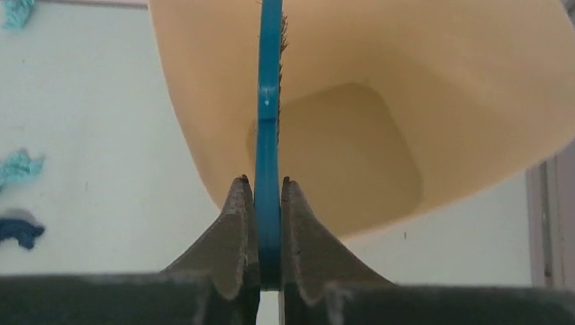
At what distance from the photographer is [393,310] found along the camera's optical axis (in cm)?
3.3

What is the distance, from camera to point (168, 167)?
494mm

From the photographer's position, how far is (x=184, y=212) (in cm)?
47.9

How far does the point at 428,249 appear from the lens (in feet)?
1.499

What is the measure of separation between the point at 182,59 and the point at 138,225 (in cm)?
27.0

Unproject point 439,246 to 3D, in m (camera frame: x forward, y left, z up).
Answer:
(0.457, -0.153, -0.084)

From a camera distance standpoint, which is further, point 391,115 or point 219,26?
point 391,115

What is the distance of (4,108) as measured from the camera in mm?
522

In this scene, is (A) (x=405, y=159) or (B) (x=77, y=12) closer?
(A) (x=405, y=159)

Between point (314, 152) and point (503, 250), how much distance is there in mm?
213

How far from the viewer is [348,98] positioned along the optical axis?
1.559ft

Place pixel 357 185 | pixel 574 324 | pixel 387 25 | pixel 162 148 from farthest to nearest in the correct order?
pixel 162 148 > pixel 357 185 > pixel 387 25 > pixel 574 324

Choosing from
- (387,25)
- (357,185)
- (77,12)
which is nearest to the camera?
(387,25)

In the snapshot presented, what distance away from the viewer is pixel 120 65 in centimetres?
53.2

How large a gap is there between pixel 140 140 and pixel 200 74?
0.251 metres

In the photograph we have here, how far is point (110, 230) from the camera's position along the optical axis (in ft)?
1.564

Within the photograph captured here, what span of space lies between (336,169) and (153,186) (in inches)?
7.93

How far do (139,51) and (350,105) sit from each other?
26.9 centimetres

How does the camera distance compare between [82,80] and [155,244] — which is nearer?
[155,244]

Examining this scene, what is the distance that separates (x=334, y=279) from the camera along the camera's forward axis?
0.244 ft

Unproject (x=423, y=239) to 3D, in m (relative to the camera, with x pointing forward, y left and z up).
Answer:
(0.460, -0.138, -0.078)

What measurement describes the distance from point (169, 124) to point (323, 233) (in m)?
0.439

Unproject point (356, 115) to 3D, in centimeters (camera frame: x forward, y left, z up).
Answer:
(47.0, -7.2, 5.0)
